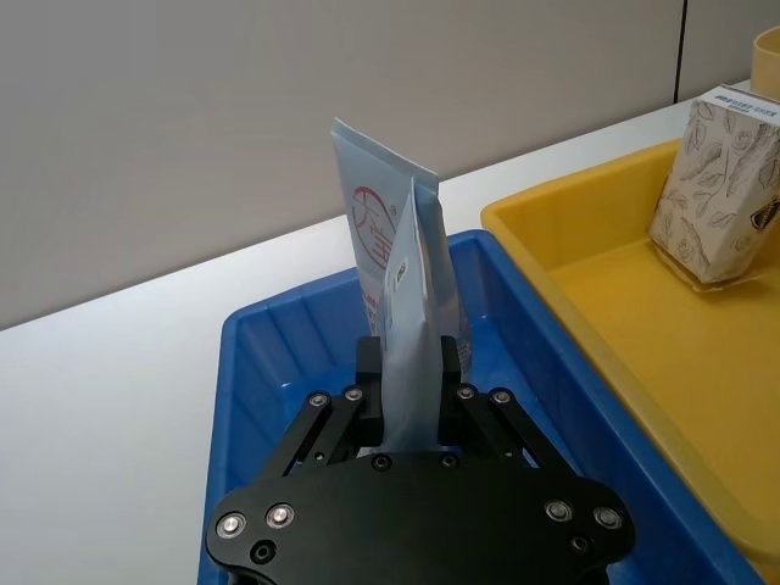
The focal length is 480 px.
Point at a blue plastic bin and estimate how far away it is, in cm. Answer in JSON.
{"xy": [288, 346], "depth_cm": 31.6}
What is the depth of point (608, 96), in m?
0.52
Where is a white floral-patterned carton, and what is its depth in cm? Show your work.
Pixel: (719, 201)
Edge pixels: (695, 276), (757, 96)
Size in the image = sqrt((757 - 695)**2 + (276 - 96)**2) = 190 px
True size ~ 11.1 cm
Distance from the camera = focal length * true size / size in the image = 480 * 11.1 / 190 = 28.0 cm
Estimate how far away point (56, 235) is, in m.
0.44
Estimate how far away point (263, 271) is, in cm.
44.1
